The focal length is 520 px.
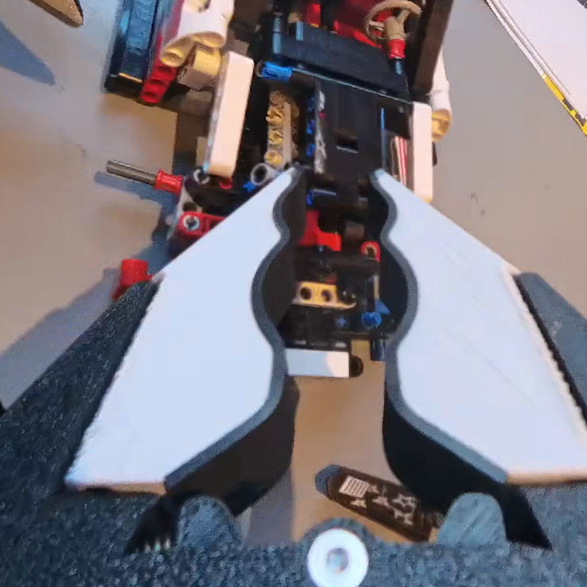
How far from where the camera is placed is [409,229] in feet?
0.352

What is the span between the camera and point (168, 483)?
6.8 cm

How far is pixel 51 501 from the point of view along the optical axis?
0.068 metres

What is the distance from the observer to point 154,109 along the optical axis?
191 millimetres

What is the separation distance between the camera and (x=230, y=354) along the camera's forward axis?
0.083 meters

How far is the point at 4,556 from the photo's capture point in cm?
6.3

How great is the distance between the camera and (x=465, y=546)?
55mm

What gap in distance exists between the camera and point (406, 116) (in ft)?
0.574

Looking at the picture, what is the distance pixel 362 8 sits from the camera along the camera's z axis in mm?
179
